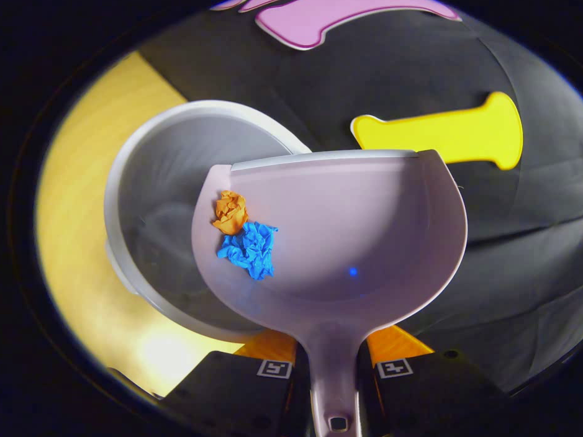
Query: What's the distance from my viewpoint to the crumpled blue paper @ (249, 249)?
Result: 16 centimetres
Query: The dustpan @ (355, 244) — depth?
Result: 14 centimetres
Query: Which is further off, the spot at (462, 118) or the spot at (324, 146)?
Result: The spot at (324, 146)
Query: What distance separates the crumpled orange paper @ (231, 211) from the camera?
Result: 17 centimetres
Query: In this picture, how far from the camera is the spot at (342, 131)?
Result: 30 centimetres
